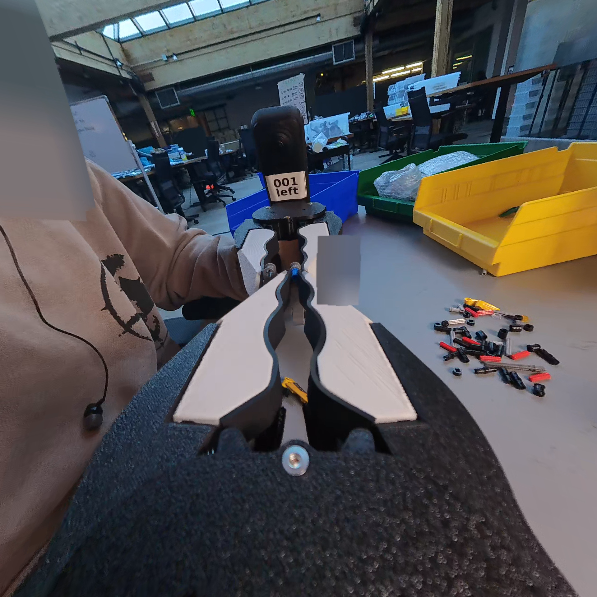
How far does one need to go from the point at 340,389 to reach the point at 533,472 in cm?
19.4

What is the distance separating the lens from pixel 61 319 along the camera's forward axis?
199mm

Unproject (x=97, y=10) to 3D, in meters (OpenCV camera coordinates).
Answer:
(-2.787, -3.988, 3.468)

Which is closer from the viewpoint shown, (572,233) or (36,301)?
(36,301)

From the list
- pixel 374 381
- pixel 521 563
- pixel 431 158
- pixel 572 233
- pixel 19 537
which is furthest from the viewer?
pixel 431 158

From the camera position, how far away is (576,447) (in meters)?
0.17

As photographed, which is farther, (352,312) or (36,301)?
(36,301)

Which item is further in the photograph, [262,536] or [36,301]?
[36,301]

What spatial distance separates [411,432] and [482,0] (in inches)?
309.24

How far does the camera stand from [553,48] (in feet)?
12.00

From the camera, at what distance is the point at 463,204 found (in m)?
0.47

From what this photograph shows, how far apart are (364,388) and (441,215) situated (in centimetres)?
51.3

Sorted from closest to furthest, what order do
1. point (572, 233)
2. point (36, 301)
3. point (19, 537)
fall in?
1. point (19, 537)
2. point (36, 301)
3. point (572, 233)

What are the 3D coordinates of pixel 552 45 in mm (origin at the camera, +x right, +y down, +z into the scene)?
(3714, -3700, 3660)

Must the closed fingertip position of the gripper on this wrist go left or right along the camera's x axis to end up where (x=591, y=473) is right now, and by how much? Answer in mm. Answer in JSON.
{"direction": "right", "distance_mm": 187}

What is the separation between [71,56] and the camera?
4392 millimetres

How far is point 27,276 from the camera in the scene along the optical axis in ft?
0.62

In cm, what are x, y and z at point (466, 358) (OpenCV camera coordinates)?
(16.1, 5.7, 24.1)

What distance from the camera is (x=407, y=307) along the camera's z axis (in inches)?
12.78

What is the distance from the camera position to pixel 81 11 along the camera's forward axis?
345.5 cm

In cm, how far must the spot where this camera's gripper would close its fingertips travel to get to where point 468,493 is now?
12.0

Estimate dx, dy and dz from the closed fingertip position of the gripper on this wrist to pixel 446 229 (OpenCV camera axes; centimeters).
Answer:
(23.0, -9.3, 23.7)

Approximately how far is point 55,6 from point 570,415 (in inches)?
246.34

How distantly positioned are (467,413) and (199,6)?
25.665ft

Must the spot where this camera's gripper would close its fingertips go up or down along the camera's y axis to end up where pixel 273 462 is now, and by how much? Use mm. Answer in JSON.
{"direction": "down", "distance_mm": 48}

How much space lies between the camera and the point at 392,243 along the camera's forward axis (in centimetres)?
48.7

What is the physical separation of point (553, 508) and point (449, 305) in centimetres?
20.4
